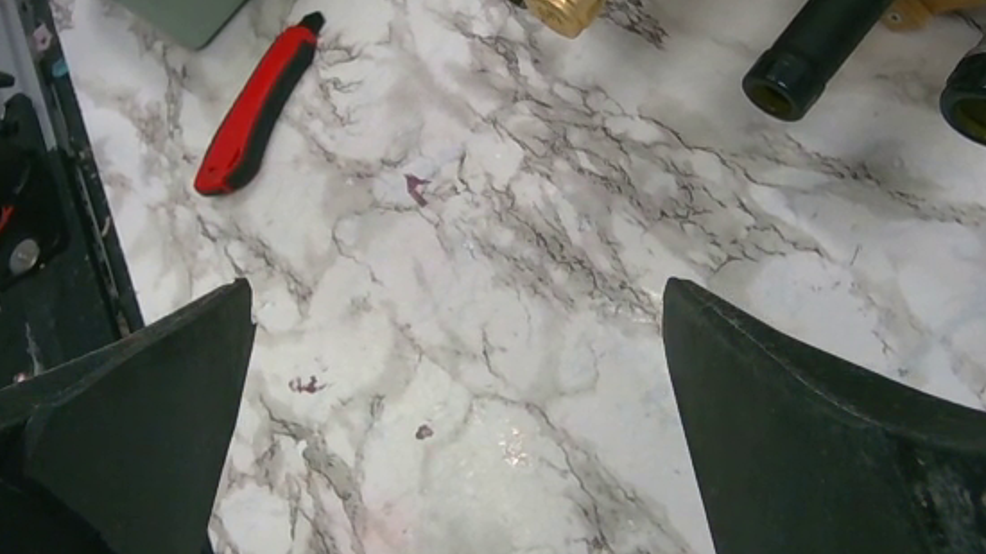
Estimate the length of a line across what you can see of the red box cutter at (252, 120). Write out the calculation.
True size ≈ 14.5 cm
Edges: (216, 194), (301, 21)
Size in pixels = √((301 - 216)² + (194 - 21)²) = 193 px
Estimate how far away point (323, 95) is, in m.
0.502
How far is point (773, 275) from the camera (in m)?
0.339
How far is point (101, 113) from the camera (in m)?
0.595
